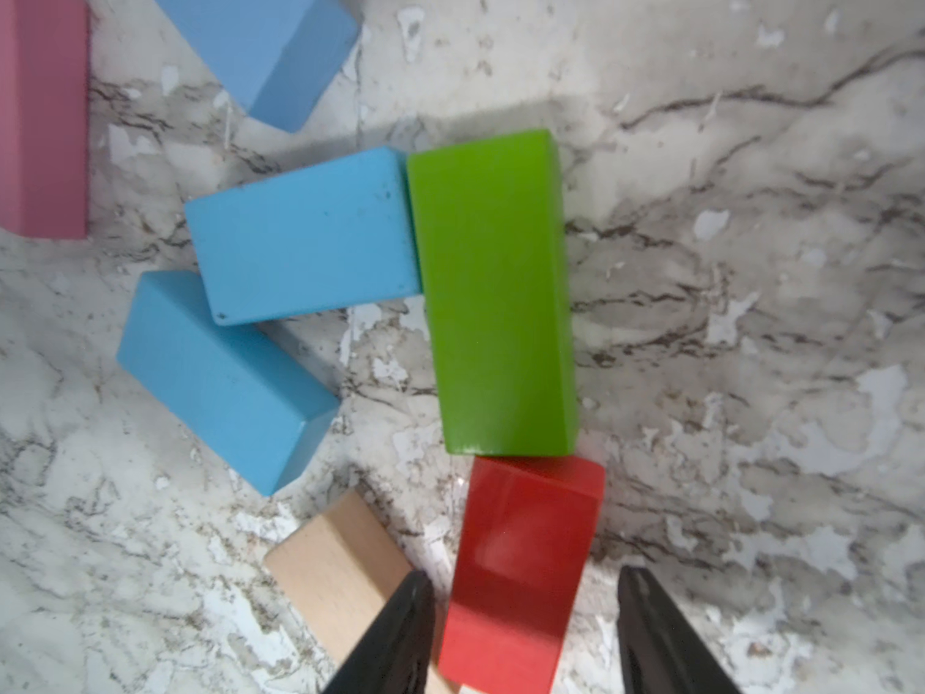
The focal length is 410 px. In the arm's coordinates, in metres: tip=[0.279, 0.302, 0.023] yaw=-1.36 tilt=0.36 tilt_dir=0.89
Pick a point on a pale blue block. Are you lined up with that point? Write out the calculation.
Pale blue block: pixel (270, 48)
Where the gripper would land: (519, 597)
Gap right in the picture ≈ -0.053 m
Gap up in the picture ≈ 0.111 m
Picture right, in the arm's axes = (cos(yaw), sin(yaw)) = (cos(-1.36), sin(-1.36)) = (0.209, -0.978)
Picture up, in the arm's axes = (-sin(yaw), cos(yaw)) = (0.978, 0.209)
Move = gap right × picture right + gap up × picture up = -0.053 × (0.209, -0.978) + 0.111 × (0.978, 0.209) = (0.097, 0.075) m
New position = tip + move = (0.279, 0.302) + (0.097, 0.075) = (0.376, 0.377) m
Distance to move = √(0.097² + 0.075²) = 0.123 m
Lined up (within 0.02 m)? 0.123 ≥ 0.02, so no
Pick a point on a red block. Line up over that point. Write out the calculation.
Red block: pixel (524, 526)
Where the gripper would land: (519, 597)
Gap right in the picture ≈ 0.002 m
Gap up in the picture ≈ 0.018 m
Picture right, in the arm's axes = (cos(yaw), sin(yaw)) = (cos(-1.36), sin(-1.36)) = (0.209, -0.978)
Picture up, in the arm's axes = (-sin(yaw), cos(yaw)) = (0.978, 0.209)
Move = gap right × picture right + gap up × picture up = 0.002 × (0.209, -0.978) + 0.018 × (0.978, 0.209) = (0.018, 0.002) m
New position = tip + move = (0.279, 0.302) + (0.018, 0.002) = (0.297, 0.304) m
Distance to move = √(0.018² + 0.002²) = 0.018 m
Lined up before the move (within 0.02 m)? 0.018 < 0.02, so yes
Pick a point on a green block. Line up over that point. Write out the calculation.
Green block: pixel (494, 290)
Where the gripper would land: (519, 597)
Gap right in the picture ≈ -0.005 m
Gap up in the picture ≈ 0.066 m
Picture right, in the arm's axes = (cos(yaw), sin(yaw)) = (cos(-1.36), sin(-1.36)) = (0.209, -0.978)
Picture up, in the arm's axes = (-sin(yaw), cos(yaw)) = (0.978, 0.209)
Move = gap right × picture right + gap up × picture up = -0.005 × (0.209, -0.978) + 0.066 × (0.978, 0.209) = (0.064, 0.019) m
New position = tip + move = (0.279, 0.302) + (0.064, 0.019) = (0.343, 0.321) m
Distance to move = √(0.064² + 0.019²) = 0.067 m
Lined up before the move (within 0.02 m)? 0.067 ≥ 0.02, so no
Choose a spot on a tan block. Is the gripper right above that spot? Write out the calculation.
Tan block: pixel (334, 565)
Where the gripper would land: (519, 597)
Gap right in the picture ≈ -0.051 m
Gap up in the picture ≈ -0.002 m
Picture right, in the arm's axes = (cos(yaw), sin(yaw)) = (cos(-1.36), sin(-1.36)) = (0.209, -0.978)
Picture up, in the arm's axes = (-sin(yaw), cos(yaw)) = (0.978, 0.209)
Move = gap right × picture right + gap up × picture up = -0.051 × (0.209, -0.978) + (-0.002) × (0.978, 0.209) = (-0.013, 0.049) m
New position = tip + move = (0.279, 0.302) + (-0.013, 0.049) = (0.266, 0.351) m
Distance to move = √((-0.013)² + 0.049²) = 0.051 m
Lined up (within 0.02 m)? 0.051 ≥ 0.02, so no
